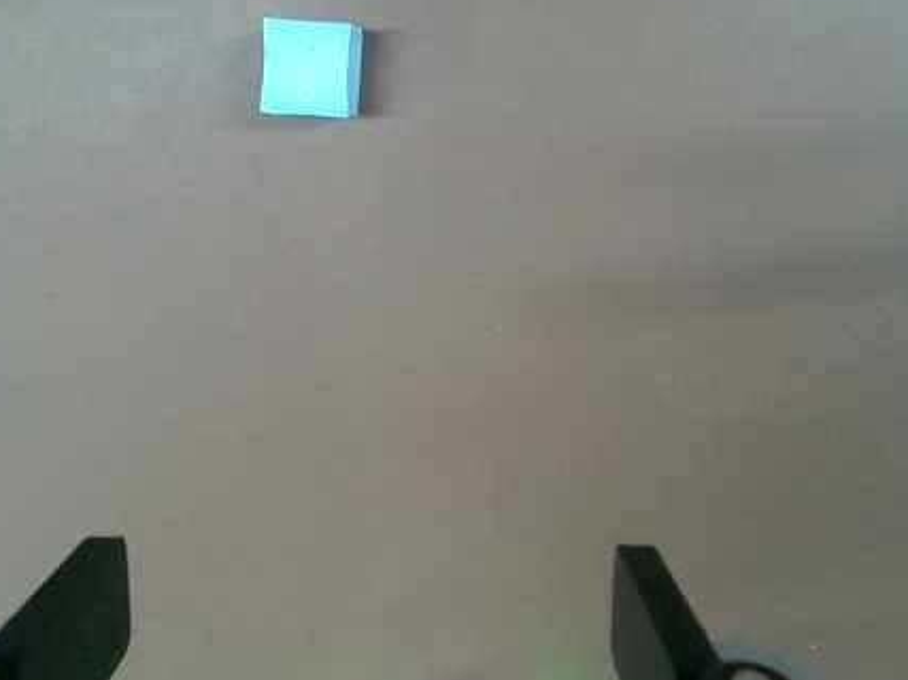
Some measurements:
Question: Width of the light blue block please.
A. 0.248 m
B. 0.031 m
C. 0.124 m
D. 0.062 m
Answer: D

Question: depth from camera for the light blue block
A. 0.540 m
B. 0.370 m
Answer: A

